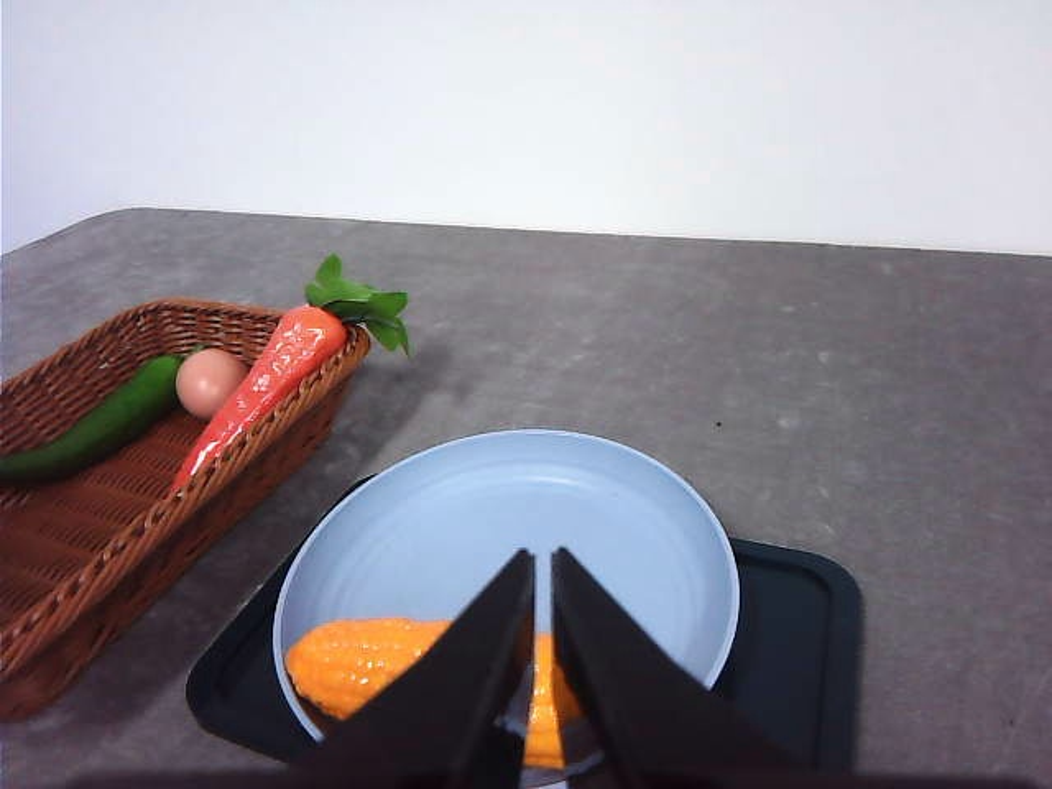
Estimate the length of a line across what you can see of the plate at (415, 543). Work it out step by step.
True size ≈ 19.8 cm
Opposite edges: (276, 603), (727, 542)
Size in pixels = √((727 - 276)² + (603 - 542)²) = 455 px
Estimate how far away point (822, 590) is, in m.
0.33
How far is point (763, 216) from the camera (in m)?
0.65
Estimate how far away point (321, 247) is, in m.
0.76
